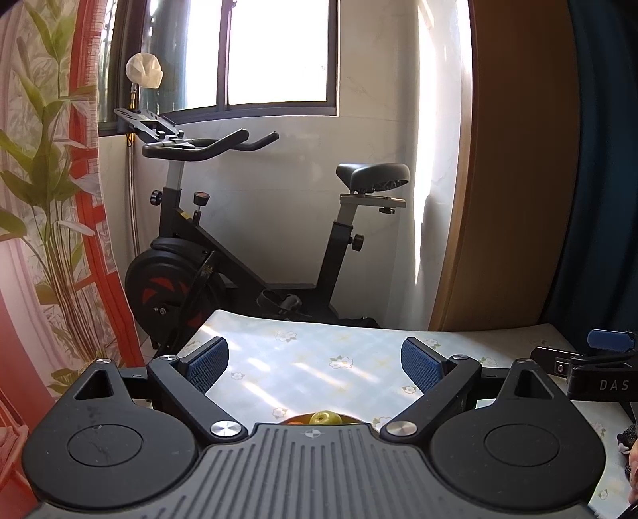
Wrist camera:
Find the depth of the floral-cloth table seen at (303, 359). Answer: 0.542 m
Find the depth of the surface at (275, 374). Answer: 0.505 m
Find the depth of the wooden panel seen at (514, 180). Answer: 0.490 m
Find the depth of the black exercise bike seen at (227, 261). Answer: 0.962 m
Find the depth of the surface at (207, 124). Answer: 1.034 m
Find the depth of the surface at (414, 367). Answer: 0.119 m
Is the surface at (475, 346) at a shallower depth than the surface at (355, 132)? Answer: yep
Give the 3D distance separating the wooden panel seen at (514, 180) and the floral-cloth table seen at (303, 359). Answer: 0.561 m
